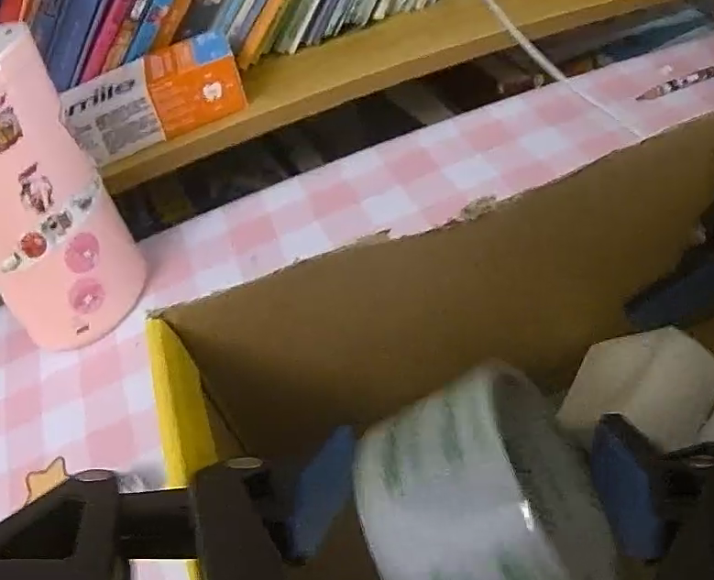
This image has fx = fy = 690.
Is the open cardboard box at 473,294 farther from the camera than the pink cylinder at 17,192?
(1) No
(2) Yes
1
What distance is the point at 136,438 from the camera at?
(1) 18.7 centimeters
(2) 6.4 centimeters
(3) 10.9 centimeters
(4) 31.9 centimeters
4
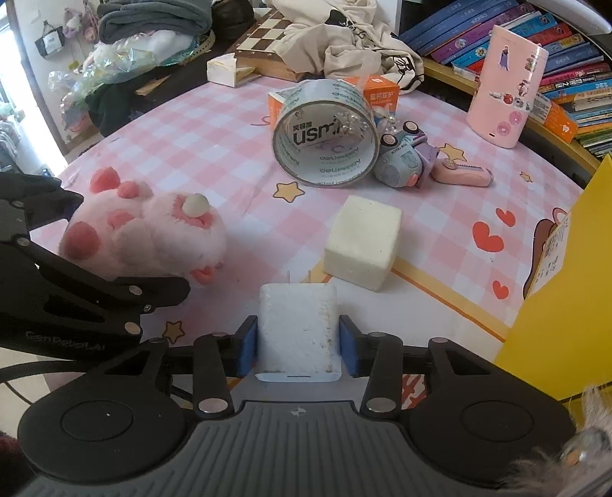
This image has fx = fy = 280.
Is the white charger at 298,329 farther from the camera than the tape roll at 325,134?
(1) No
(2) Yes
1
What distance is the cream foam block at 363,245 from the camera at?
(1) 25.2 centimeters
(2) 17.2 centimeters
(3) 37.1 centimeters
2
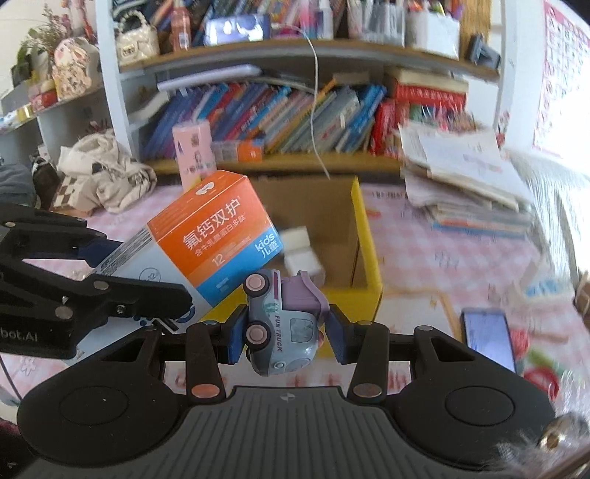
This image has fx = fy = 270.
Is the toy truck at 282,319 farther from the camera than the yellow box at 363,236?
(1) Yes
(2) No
2
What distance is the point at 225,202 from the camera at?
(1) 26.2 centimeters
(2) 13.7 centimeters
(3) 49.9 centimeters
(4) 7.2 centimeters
2
